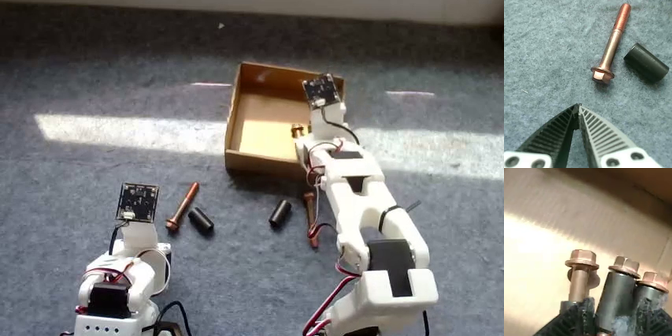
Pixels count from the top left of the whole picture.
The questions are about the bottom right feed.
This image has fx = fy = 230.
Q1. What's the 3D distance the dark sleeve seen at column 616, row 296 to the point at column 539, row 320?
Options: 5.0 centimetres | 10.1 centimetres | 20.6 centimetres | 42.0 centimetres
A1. 5.0 centimetres

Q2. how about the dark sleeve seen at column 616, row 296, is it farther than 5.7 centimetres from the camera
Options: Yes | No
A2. Yes

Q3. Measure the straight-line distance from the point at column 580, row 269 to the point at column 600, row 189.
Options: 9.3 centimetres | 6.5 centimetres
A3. 6.5 centimetres

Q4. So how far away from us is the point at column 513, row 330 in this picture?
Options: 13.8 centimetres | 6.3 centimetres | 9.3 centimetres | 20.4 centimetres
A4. 13.8 centimetres

